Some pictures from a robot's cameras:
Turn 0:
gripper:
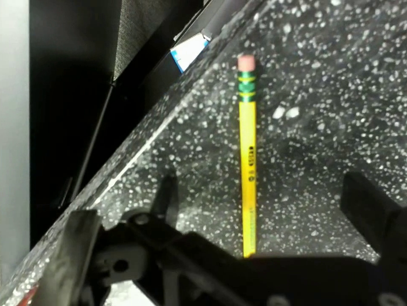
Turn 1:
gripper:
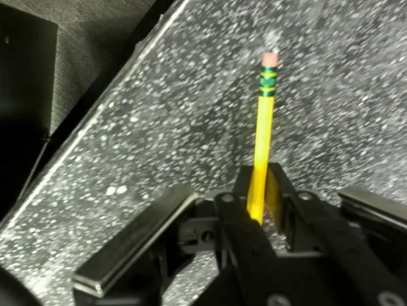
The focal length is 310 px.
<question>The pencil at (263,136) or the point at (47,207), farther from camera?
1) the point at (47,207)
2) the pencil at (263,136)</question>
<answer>1) the point at (47,207)</answer>
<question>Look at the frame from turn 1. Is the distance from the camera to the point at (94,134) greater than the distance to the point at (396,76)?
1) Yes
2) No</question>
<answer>2) No</answer>
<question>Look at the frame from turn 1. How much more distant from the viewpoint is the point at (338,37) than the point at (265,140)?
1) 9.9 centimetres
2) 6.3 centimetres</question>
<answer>2) 6.3 centimetres</answer>
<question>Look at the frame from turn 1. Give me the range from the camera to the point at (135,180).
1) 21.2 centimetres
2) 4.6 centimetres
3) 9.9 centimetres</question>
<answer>1) 21.2 centimetres</answer>
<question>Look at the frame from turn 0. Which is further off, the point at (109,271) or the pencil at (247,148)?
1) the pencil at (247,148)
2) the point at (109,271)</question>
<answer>1) the pencil at (247,148)</answer>
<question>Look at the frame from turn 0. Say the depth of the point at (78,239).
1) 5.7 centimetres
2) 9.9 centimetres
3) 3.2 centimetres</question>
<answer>2) 9.9 centimetres</answer>
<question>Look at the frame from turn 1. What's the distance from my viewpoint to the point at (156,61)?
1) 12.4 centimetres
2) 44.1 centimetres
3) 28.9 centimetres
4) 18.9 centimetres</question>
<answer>4) 18.9 centimetres</answer>
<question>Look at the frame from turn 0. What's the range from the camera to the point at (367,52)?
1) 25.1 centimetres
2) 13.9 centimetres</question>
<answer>2) 13.9 centimetres</answer>
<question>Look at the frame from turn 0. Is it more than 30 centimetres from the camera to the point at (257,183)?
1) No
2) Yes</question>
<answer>1) No</answer>
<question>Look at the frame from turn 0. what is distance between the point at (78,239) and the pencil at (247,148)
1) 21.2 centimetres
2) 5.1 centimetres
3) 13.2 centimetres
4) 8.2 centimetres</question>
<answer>4) 8.2 centimetres</answer>
